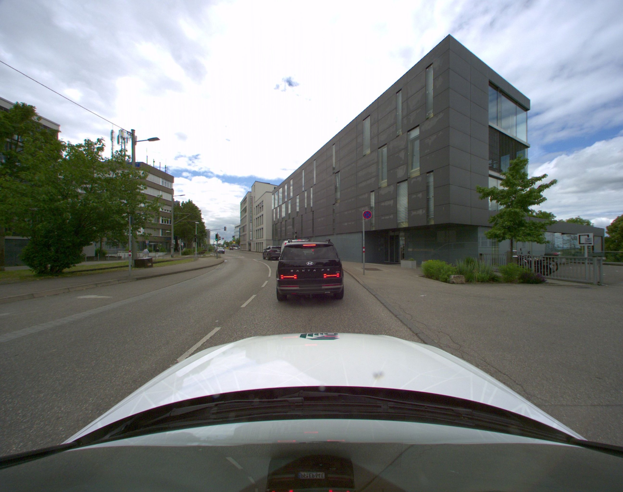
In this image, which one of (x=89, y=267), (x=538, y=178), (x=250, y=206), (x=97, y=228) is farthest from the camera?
(x=250, y=206)

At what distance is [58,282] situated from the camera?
9.26m

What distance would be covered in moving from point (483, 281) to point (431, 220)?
5.24 meters

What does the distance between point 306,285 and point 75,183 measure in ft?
37.7

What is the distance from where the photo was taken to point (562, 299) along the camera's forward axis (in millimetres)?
6324

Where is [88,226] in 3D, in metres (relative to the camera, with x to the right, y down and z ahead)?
(-11.80, -0.92, 12.12)

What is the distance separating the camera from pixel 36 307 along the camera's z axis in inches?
249

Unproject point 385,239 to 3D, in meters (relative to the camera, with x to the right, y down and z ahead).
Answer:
(6.50, -0.49, 21.75)

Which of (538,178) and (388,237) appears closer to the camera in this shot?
(538,178)

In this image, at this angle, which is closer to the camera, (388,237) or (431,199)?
(431,199)

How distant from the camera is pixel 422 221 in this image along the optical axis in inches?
574

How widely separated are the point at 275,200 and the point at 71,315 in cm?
4327

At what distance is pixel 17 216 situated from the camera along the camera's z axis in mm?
9486

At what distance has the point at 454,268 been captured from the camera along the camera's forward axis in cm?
1087

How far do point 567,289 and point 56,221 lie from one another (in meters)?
19.5

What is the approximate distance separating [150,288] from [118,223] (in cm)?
486

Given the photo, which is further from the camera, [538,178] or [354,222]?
[354,222]

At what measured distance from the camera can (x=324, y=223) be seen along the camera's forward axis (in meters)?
27.1

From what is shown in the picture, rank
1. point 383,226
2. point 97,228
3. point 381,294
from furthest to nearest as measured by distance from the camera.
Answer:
point 383,226, point 97,228, point 381,294

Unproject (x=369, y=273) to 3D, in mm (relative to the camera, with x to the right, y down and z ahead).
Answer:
(2688, 1424, 11729)

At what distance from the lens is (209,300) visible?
22.7 ft

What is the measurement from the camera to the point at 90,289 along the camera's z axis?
879cm

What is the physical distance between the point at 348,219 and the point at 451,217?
33.9 feet
